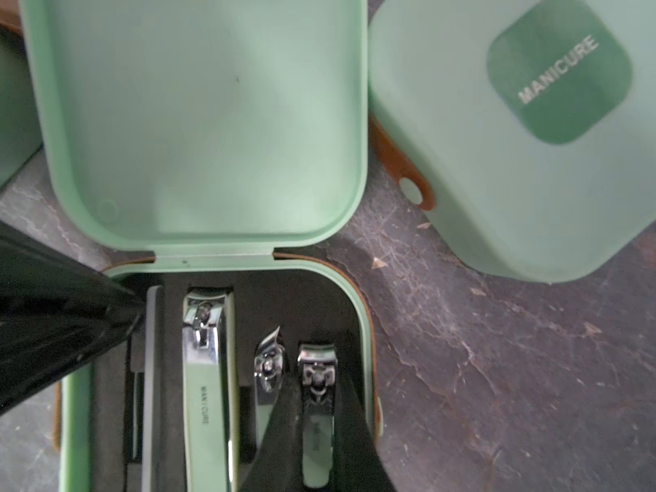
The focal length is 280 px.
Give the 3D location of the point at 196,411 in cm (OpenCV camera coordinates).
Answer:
(-4.9, 5.7, 10.2)

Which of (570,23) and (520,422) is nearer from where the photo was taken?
(570,23)

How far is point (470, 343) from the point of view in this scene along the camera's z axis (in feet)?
0.383

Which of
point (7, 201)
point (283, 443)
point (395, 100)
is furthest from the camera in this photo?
point (7, 201)

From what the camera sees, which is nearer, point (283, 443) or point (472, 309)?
point (283, 443)

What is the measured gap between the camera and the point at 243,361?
103 mm

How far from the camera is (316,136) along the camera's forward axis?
0.097 metres

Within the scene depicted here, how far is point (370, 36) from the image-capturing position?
89 mm

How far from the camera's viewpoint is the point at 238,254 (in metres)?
0.097

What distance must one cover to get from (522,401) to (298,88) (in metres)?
0.142

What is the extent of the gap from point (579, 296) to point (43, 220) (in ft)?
0.751

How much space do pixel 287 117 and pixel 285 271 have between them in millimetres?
51

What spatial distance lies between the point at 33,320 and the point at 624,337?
20.4 centimetres

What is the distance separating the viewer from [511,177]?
0.300ft

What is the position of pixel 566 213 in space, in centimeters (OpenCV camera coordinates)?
(7.7, -1.0, 9.2)

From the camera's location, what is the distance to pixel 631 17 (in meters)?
0.094

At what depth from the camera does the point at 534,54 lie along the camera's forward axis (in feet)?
0.304

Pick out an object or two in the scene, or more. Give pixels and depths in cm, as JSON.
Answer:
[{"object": "small clipper", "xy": [318, 362], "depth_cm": 9.9}]
